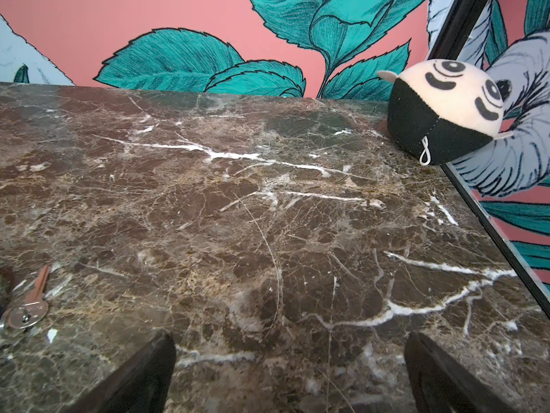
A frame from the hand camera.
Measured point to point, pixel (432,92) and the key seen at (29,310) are 37.5 cm apart.
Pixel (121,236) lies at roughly 20.2 cm from the camera.
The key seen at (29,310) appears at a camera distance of 16.1 cm.
